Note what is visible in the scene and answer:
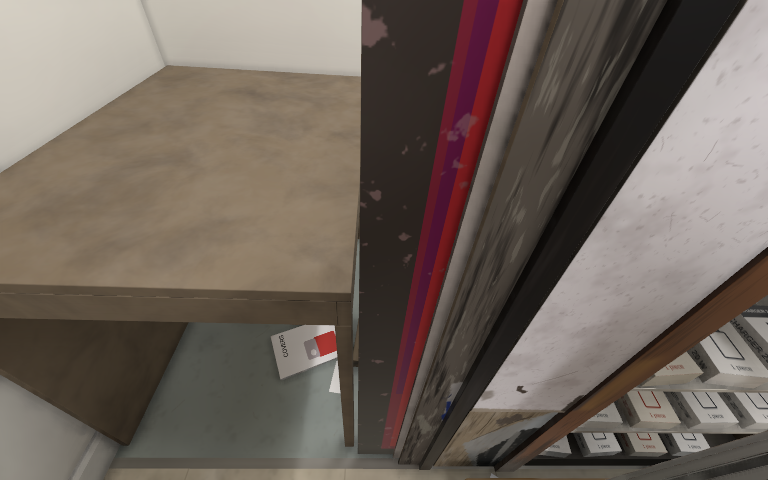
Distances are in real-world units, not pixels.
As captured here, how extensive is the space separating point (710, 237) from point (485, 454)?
0.740 meters

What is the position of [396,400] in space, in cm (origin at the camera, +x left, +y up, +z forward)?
(-2.4, -31.0, 63.0)

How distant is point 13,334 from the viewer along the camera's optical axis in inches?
22.74

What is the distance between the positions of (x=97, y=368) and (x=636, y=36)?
1082 millimetres

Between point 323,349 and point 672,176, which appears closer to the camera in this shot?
point 672,176

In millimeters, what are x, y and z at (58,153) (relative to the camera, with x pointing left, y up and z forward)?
(616, 164, 617)

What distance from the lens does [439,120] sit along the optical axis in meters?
0.247

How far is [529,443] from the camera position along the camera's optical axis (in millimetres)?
705

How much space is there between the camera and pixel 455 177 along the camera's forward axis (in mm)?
282

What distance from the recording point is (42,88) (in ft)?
2.134

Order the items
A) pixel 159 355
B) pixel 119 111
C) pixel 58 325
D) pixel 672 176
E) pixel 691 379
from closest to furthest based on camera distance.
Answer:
pixel 672 176
pixel 691 379
pixel 58 325
pixel 119 111
pixel 159 355

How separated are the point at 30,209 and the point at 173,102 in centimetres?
43.0

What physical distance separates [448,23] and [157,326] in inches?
44.37

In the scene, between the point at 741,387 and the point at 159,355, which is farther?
the point at 159,355

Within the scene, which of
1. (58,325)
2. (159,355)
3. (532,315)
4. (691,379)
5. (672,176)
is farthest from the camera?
(159,355)

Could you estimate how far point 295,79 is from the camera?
0.981 meters

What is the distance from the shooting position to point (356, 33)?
972mm

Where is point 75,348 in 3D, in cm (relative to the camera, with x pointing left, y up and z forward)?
(66.5, -23.4, 70.2)

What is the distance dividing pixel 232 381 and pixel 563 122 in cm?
111.6

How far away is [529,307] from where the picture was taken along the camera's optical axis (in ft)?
1.168

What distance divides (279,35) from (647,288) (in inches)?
42.84

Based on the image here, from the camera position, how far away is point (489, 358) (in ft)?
1.434

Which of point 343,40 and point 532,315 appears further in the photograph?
point 343,40
